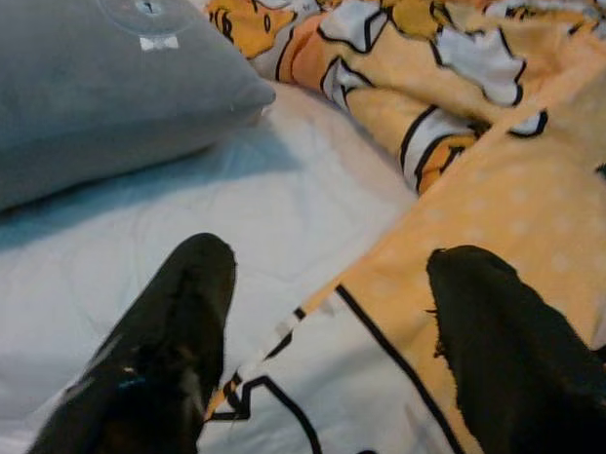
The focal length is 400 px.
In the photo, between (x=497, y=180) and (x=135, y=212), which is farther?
(x=135, y=212)

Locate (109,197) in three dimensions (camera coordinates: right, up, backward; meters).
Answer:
(-0.167, 0.026, -0.341)

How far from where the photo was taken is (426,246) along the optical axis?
249mm

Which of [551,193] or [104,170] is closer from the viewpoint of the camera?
[551,193]

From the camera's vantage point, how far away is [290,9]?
22.52 inches

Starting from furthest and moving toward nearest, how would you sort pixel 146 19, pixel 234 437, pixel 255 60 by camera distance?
1. pixel 255 60
2. pixel 146 19
3. pixel 234 437

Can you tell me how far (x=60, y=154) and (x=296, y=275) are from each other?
7.63 inches

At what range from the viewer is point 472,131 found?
0.319 meters

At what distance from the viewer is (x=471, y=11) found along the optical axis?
409 millimetres

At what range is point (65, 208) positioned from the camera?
1.097 feet

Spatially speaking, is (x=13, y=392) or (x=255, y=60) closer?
(x=13, y=392)

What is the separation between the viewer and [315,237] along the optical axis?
30.8 centimetres

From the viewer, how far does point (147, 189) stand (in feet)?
1.133

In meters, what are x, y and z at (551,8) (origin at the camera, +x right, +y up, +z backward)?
(0.357, 0.314, -0.563)

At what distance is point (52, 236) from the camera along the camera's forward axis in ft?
1.041

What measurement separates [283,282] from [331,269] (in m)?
0.036

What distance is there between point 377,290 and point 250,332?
0.295 ft

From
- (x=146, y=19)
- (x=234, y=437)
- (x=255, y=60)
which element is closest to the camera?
(x=234, y=437)

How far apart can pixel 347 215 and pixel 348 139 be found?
0.098 metres

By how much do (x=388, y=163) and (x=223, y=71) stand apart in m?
0.161

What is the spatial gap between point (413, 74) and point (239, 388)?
0.899ft

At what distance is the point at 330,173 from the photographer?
353 mm

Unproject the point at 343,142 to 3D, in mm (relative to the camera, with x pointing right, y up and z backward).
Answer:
(38, 81, -380)
